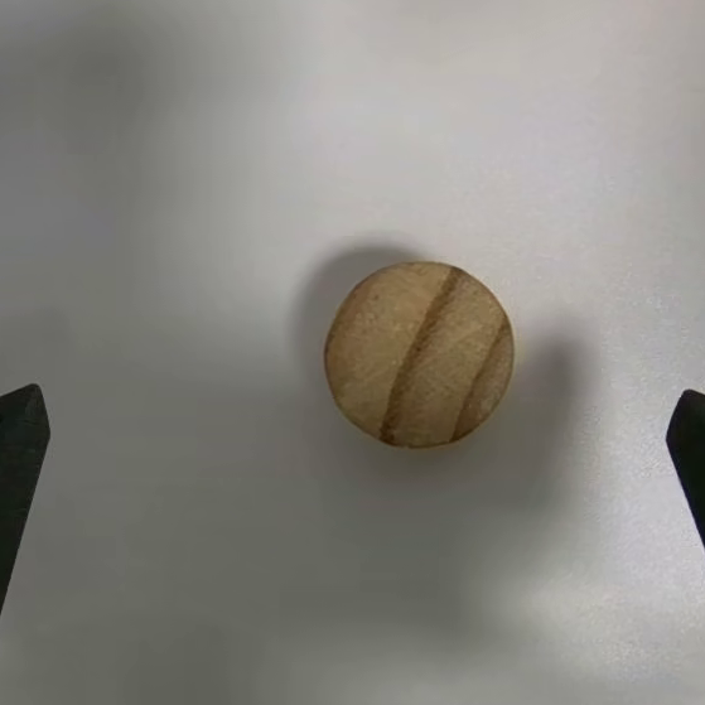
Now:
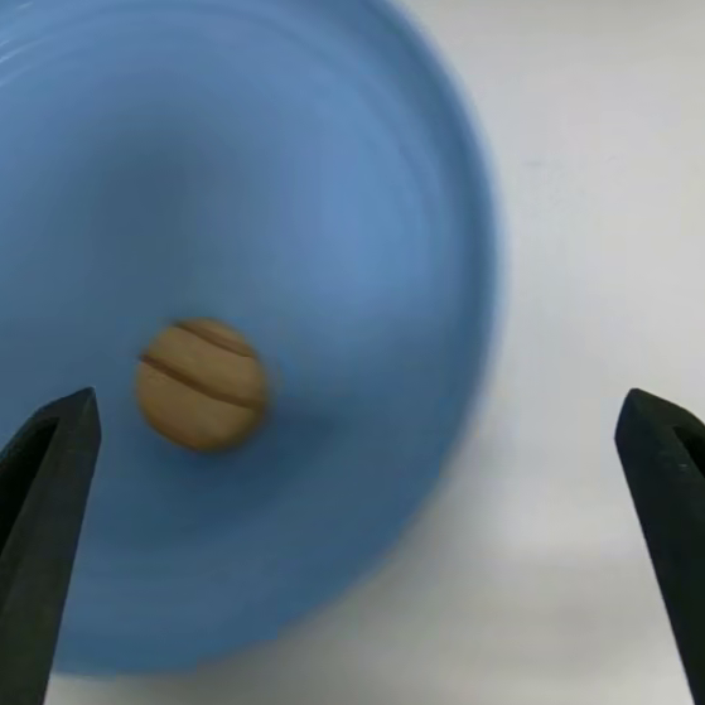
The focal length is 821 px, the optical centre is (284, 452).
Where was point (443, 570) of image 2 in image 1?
out of view
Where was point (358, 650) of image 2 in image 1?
out of view
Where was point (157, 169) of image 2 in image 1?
out of view
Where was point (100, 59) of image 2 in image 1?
out of view
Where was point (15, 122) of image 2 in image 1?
out of view
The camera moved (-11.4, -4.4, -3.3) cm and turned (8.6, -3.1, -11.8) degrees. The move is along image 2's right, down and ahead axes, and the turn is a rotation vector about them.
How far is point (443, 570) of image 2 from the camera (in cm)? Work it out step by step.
Same point in image 1: out of view, so can't triangulate
Estimated depth ≈ 21.6 cm
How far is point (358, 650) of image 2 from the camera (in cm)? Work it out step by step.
Same point in image 1: out of view, so can't triangulate
Estimated depth ≈ 21.7 cm
